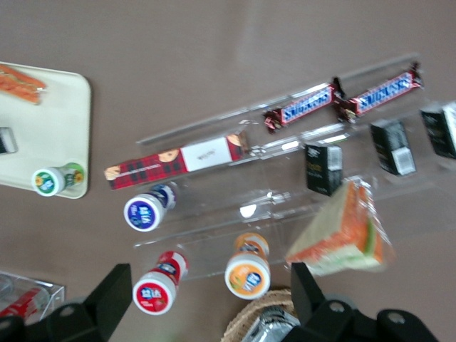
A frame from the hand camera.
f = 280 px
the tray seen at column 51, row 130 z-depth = 58.4 cm
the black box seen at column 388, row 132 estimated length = 7.7 cm
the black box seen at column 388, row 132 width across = 4.2 cm
